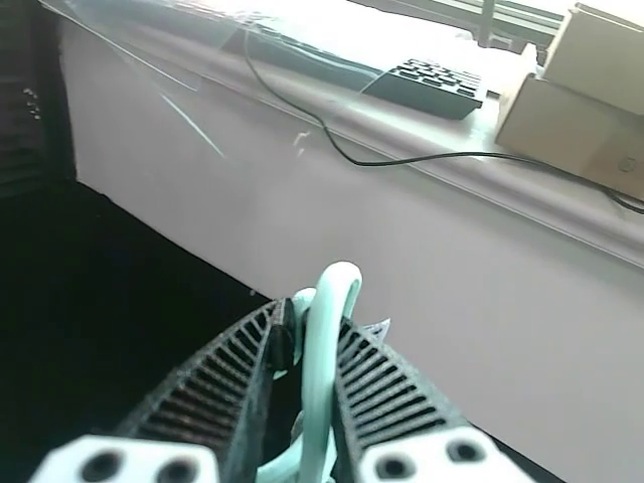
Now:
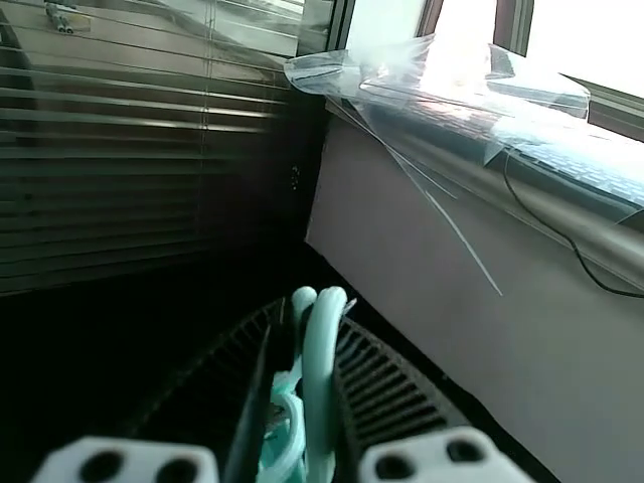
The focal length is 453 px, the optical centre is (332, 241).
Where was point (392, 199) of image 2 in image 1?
[154, 110]
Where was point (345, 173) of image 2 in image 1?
[94, 88]
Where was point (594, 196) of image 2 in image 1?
[337, 67]
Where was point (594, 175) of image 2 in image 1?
[335, 44]
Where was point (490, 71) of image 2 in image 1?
out of view
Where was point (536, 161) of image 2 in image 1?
[278, 36]
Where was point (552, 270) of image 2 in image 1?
[320, 156]
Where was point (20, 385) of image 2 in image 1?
out of view
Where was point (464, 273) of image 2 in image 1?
[244, 179]
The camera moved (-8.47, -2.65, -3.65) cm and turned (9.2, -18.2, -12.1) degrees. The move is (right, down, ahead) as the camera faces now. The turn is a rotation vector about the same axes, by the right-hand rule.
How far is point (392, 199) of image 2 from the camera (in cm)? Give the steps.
Match in image 1: (154, 110)
Lens distortion: small
Without the rotation = (154, 110) rotated by (-9.2, 18.2, 12.1) degrees = (329, 175)
Shift in x = 329 − 392 = -63 px
Pixels from centre = 329 − 332 = -3 px
Depth = (focal length × move right − pixels from centre × move ahead) ÷ shift = (453 × (-8.47) − (-3) × (-3.65)) ÷ (-63) = (-3836.91 − 10.95) ÷ (-63) = -3847.86 ÷ (-63) = 61.1 cm
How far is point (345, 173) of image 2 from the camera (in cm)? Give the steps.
Match in image 1: (94, 88)
Lens distortion: small
Without the rotation = (94, 88) rotated by (-9.2, 18.2, 12.1) degrees = (286, 150)
Shift in x = 286 − 345 = -59 px
Pixels from centre = 286 − 332 = -46 px
Depth = (focal length × move right − pixels from centre × move ahead) ÷ shift = (453 × (-8.47) − (-46) × (-3.65)) ÷ (-59) = (-3836.91 − 167.9) ÷ (-59) = -4004.81 ÷ (-59) = 67.9 cm
